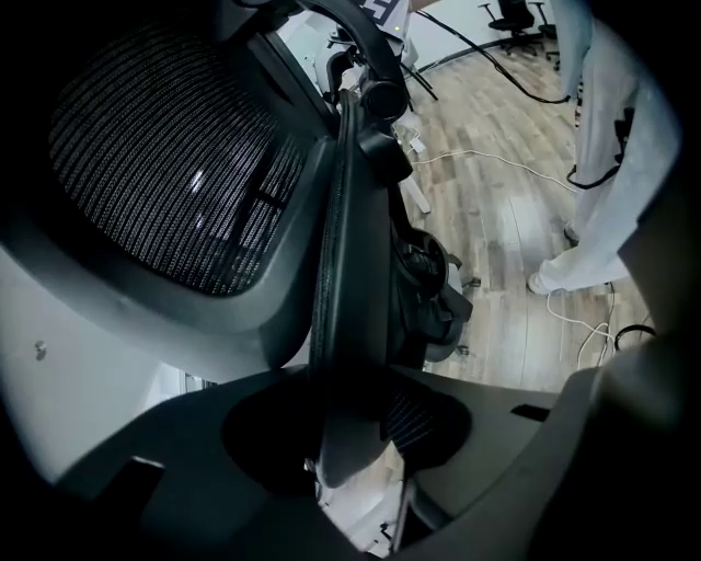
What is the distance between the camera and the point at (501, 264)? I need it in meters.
0.712 m

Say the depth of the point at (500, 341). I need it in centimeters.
64.0 cm

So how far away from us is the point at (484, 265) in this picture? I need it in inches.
30.5 in

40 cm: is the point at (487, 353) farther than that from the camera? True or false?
true

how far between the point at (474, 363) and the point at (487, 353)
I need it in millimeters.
87 mm

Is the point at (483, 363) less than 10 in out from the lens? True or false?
false

